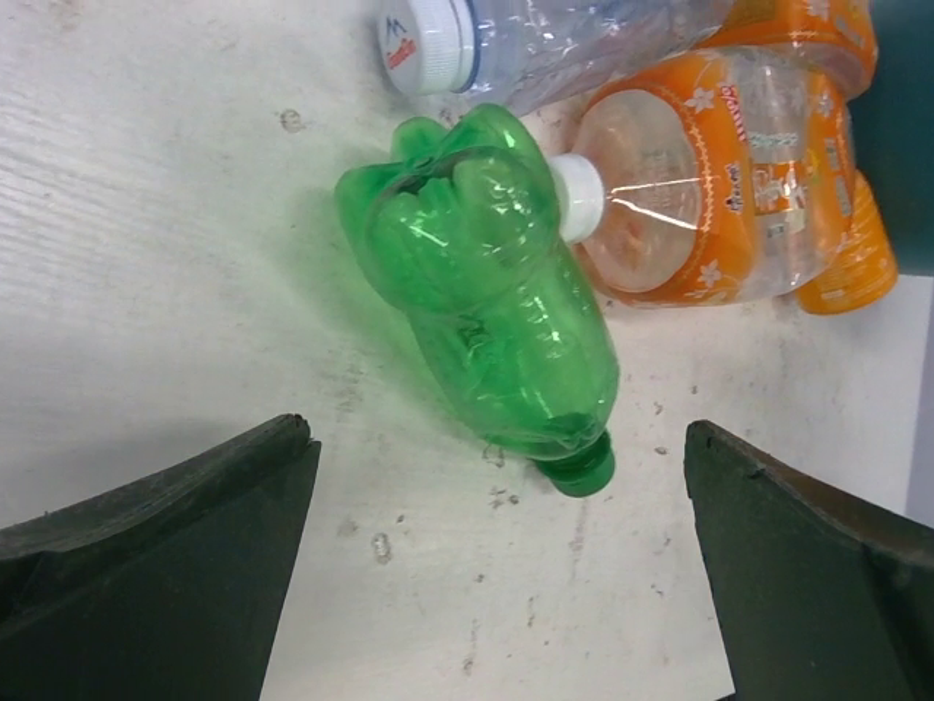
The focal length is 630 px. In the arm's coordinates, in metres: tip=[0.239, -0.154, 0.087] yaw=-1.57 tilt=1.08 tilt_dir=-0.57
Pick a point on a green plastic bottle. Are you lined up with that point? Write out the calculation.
Green plastic bottle: at (450, 212)
Where the gripper would land if lowered straight down: (328, 399)
Error right in the picture ≈ 0.000 m
Error up in the picture ≈ 0.053 m
Picture right, in the arm's axes = (cos(yaw), sin(yaw)) = (cos(-1.57), sin(-1.57)) = (0.001, -1.000)
Picture up, in the arm's axes = (-sin(yaw), cos(yaw)) = (1.000, 0.001)
Move = error right * picture right + error up * picture up = 0.000 * (0.001, -1.000) + 0.053 * (1.000, 0.001) = (0.053, 0.000) m
New position = tip + move = (0.239, -0.154) + (0.053, 0.000) = (0.292, -0.154) m
Length of the move = sqrt(0.053^2 + 0.000^2) = 0.053 m
Lined up (within 0.02 m)? 0.053 >= 0.02, so no
